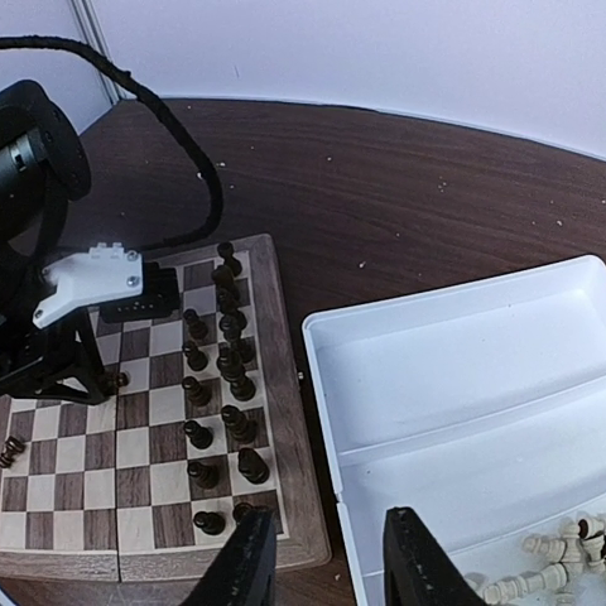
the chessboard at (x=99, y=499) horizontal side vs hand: left
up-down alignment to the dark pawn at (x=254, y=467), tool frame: down 10.3 cm
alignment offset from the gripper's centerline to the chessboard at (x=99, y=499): left 16.4 cm; down 14.9 cm
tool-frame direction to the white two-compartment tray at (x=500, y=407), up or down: down
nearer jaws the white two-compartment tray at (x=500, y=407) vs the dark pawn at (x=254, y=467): dark pawn
